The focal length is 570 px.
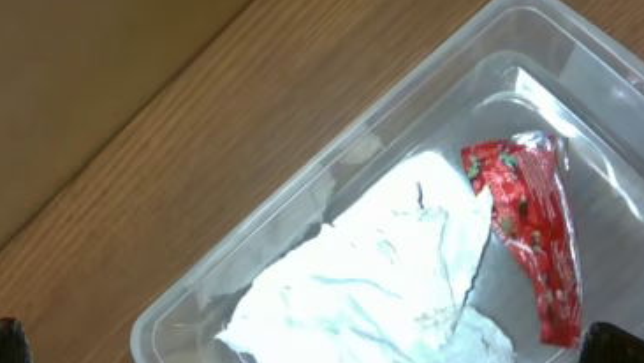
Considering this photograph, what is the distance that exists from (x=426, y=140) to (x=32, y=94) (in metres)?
0.284

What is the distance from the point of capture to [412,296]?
1.224 ft

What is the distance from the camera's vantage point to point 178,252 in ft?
1.527

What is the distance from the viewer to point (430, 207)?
396mm

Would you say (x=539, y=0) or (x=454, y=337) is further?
(x=454, y=337)

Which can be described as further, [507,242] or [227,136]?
[227,136]

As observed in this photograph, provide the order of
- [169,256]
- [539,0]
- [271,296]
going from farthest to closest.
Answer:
1. [169,256]
2. [271,296]
3. [539,0]

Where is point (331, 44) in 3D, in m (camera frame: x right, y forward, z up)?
(0.007, 0.452, 0.109)

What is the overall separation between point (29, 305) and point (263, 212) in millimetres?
290

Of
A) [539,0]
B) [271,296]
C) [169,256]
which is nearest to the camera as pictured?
[539,0]

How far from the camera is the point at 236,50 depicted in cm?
47.6

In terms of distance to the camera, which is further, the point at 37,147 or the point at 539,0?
the point at 37,147

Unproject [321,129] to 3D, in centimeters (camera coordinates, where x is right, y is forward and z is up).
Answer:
(-0.1, 44.4, 4.1)

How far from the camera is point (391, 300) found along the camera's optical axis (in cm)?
39.5

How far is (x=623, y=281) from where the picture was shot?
369 millimetres

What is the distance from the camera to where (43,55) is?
373 millimetres

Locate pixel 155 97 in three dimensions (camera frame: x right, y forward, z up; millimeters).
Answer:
(-146, 491, 73)

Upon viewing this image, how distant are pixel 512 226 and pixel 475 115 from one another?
8.5 cm

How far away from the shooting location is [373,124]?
1.093 feet

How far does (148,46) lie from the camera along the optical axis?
0.436 m

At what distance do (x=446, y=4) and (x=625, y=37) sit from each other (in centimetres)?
12.6

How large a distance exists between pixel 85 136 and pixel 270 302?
0.209m

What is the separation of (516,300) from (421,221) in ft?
0.263
